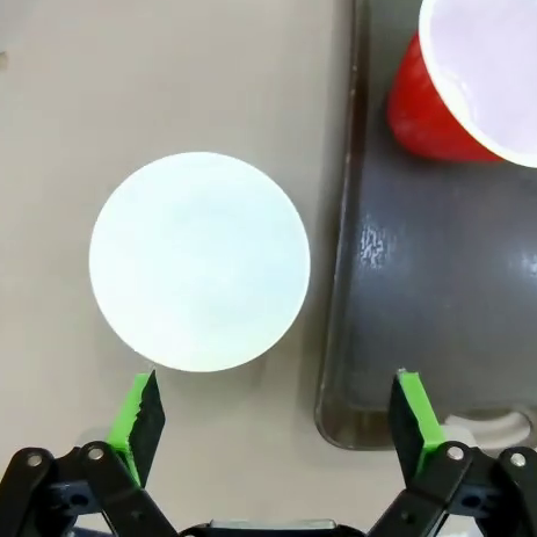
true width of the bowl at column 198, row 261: 115 millimeters
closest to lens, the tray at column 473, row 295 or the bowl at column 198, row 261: The bowl
